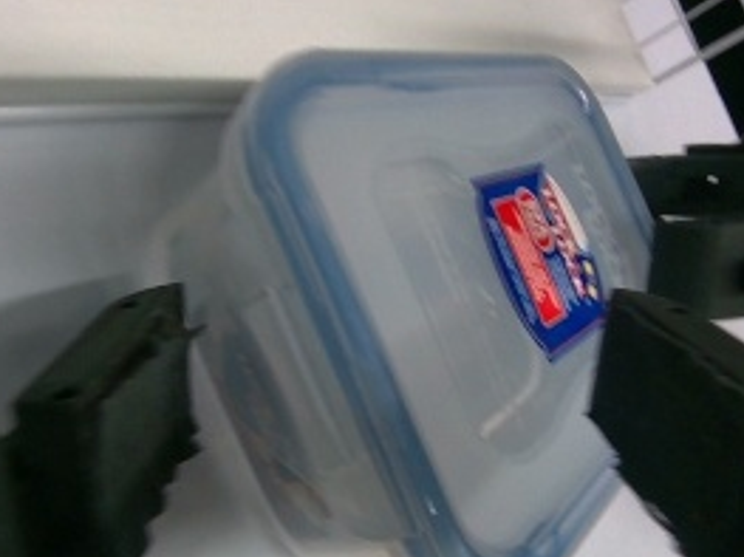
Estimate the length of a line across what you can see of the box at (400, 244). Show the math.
True size ≈ 9.1 cm
Edges: (355, 556), (428, 55)
Size in the image = √((428 − 355)² + (556 − 55)²) = 506 px
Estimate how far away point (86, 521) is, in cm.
6.6
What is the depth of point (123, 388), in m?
0.07
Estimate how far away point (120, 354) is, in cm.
7.3
